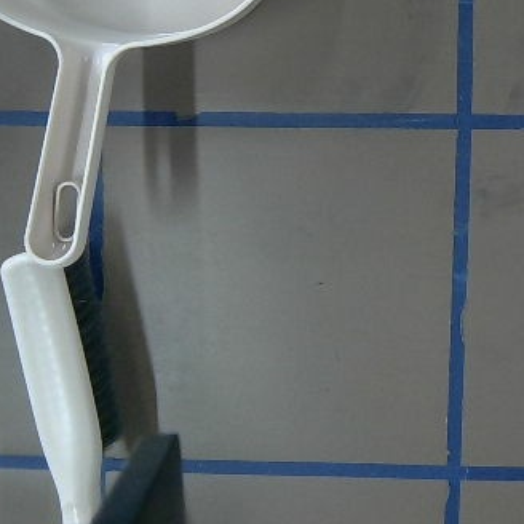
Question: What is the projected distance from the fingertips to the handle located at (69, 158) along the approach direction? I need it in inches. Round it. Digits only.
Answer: 11

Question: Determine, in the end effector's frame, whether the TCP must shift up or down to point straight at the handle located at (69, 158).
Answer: up

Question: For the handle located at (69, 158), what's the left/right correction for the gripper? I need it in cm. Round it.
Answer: left by 18

